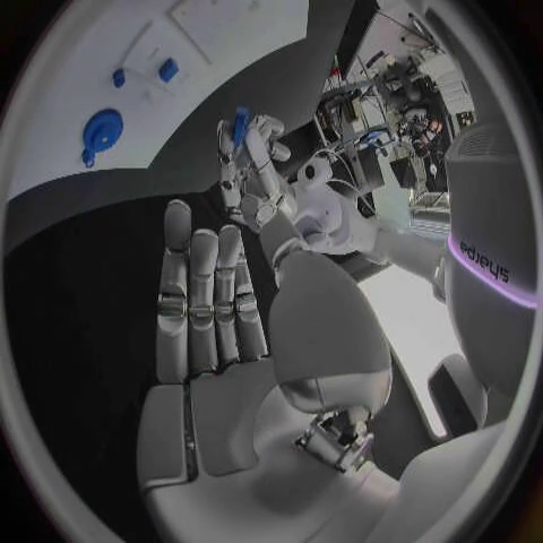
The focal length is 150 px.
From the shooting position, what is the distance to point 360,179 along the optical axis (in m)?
0.835

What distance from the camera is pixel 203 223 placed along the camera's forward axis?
49.73 inches

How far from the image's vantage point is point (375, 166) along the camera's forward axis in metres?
0.836

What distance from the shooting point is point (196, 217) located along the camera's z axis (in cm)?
117.7
